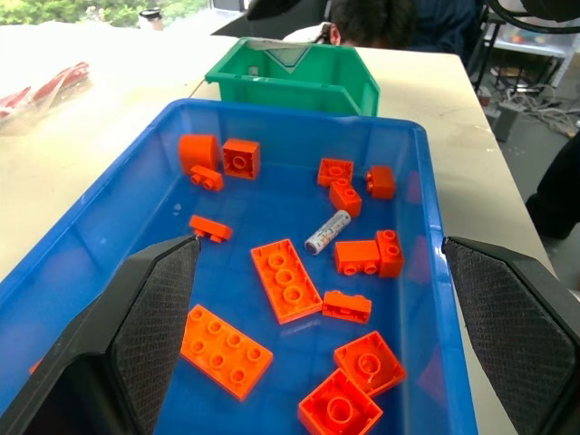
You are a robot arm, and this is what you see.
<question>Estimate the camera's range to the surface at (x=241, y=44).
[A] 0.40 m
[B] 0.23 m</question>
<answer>A</answer>
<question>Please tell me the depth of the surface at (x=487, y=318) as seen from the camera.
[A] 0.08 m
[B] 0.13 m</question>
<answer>A</answer>
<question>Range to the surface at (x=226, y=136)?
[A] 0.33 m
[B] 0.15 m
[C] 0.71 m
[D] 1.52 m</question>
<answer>A</answer>
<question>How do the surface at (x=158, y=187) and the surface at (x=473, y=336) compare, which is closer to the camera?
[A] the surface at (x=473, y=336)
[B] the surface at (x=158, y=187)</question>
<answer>A</answer>
